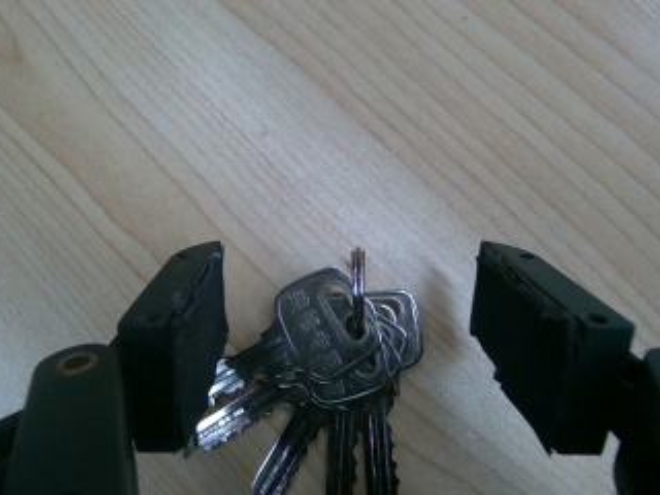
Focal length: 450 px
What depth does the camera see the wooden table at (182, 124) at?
Approximately 0.123 m
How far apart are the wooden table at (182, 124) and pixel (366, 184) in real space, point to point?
Approximately 0.054 m
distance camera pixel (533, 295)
Approximately 0.076 m
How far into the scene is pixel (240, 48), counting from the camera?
Approximately 0.130 m
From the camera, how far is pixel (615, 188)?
Approximately 0.129 m
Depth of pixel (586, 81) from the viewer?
Approximately 0.136 m
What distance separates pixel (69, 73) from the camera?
Approximately 0.124 m
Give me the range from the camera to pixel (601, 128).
Approximately 0.133 m
